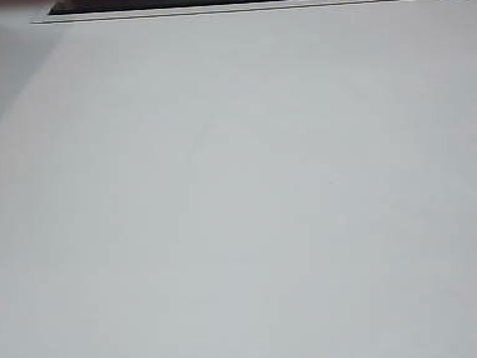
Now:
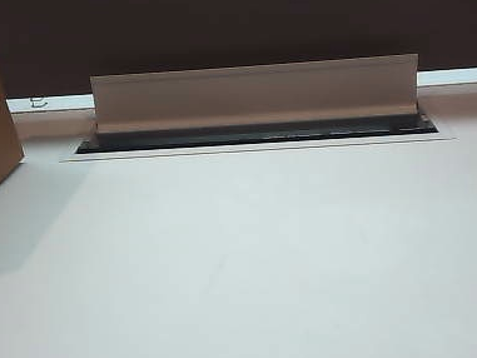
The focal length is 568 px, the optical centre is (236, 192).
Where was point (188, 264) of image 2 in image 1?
[171, 126]
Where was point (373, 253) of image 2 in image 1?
[370, 113]
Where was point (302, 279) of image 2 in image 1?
[292, 140]
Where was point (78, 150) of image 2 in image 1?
[51, 12]
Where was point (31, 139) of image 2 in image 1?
[1, 0]
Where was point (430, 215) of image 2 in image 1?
[432, 74]
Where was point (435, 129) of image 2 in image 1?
out of view
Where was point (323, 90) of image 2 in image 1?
out of view
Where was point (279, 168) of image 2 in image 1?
[271, 28]
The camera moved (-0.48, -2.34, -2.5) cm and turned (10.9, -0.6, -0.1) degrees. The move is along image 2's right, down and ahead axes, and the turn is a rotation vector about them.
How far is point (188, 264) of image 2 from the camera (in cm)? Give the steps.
Same point in image 1: (171, 126)
Lens distortion: small
With the camera's turn undone = (171, 126) rotated by (-10.9, 0.6, 0.1) degrees = (177, 234)
Disparity in y = 234 - 264 = -30 px
Pixels from centre = 234 - 192 = 42 px
Depth = (focal length * move down - pixels from centre * move ahead) / disparity = (568 * (-2.34) - 42 * (-2.5)) / (-30) = (-1329.12 - (-105)) / (-30) = -1224.12 / (-30) = 40.8 cm
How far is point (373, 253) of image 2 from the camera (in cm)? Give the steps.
Same point in image 1: (370, 113)
Lens distortion: small
With the camera's turn undone = (370, 113) rotated by (-10.9, 0.6, 0.1) degrees = (375, 222)
Disparity in y = 222 - 253 = -31 px
Pixels from centre = 222 - 192 = 30 px
Depth = (focal length * move down - pixels from centre * move ahead) / disparity = (568 * (-2.34) - 30 * (-2.5)) / (-31) = (-1329.12 - (-75)) / (-31) = -1254.12 / (-31) = 40.5 cm
